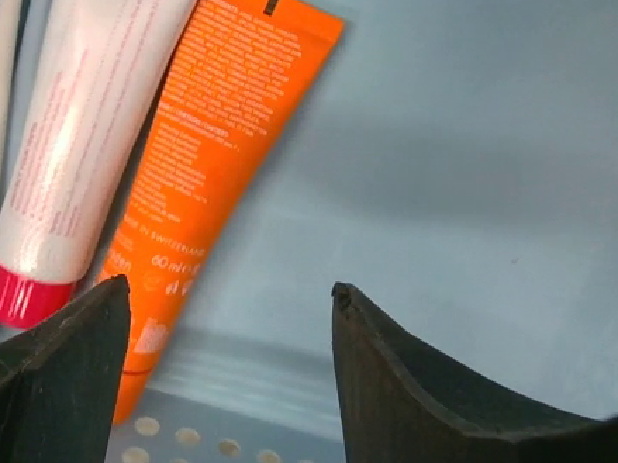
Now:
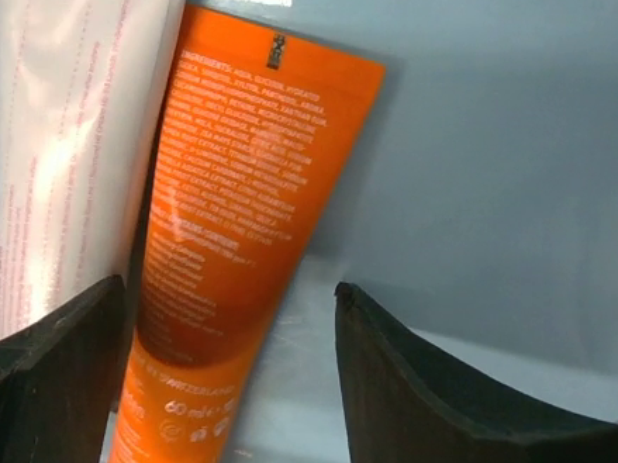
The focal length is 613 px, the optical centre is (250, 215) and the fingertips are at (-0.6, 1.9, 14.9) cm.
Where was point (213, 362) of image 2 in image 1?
[196, 223]
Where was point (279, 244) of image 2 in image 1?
[258, 136]
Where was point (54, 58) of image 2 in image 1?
out of view
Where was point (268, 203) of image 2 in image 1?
[254, 106]
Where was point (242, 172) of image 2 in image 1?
[236, 84]
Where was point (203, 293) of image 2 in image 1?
[196, 168]
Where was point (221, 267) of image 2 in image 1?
[213, 149]
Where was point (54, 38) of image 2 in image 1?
out of view
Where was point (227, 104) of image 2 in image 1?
[231, 35]
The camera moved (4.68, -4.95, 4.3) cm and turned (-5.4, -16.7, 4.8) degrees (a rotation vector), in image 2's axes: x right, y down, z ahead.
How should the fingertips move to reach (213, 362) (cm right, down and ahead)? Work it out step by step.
Same point in image 1: (196, 223)
Lens distortion: small
With the camera's turn undone = (196, 223) rotated by (5.4, 16.7, -4.8) degrees = (375, 161)
Shift in y = 161 - 362 = -201 px
Pixels from centre = 161 - 215 = -54 px
Depth = (focal length * move down - pixels from centre * move ahead) / shift = (613 * (-4.95) - (-54) * 4.3) / (-201) = (-3034.35 - (-232.2)) / (-201) = -2802.15 / (-201) = 13.9 cm
Right of the camera = (x - centre x) * depth / focal length = (213 - 250) * 13.9 / 613 = -0.8 cm
Down from the camera = (y - centre y) * depth / focal length = (362 - 215) * 13.9 / 613 = 3.3 cm
Offset = (right, down, depth) - fingertips = (-0.8, 3.3, 13.9) - (-0.6, 1.9, 14.9) = (-0.2, 1.4, -1.0) cm
Would the fingertips close on that exact spot? yes
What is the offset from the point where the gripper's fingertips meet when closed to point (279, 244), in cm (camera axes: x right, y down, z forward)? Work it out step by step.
Same point in image 1: (258, 136)
Lens distortion: small
With the camera's turn undone = (258, 136) rotated by (5.4, 16.7, -4.8) degrees = (435, 63)
Shift in y = 63 - 244 = -181 px
Pixels from centre = 63 - 215 = -152 px
Depth = (focal length * move down - pixels from centre * move ahead) / shift = (613 * (-4.95) - (-152) * 4.3) / (-181) = (-3034.35 - (-653.6)) / (-181) = -2380.75 / (-181) = 13.2 cm
Right of the camera = (x - centre x) * depth / focal length = (279 - 250) * 13.2 / 613 = 0.6 cm
Down from the camera = (y - centre y) * depth / focal length = (244 - 215) * 13.2 / 613 = 0.6 cm
Offset = (right, down, depth) - fingertips = (0.6, 0.6, 13.2) - (-0.6, 1.9, 14.9) = (1.2, -1.3, -1.7) cm
Would the fingertips close on that exact spot? no
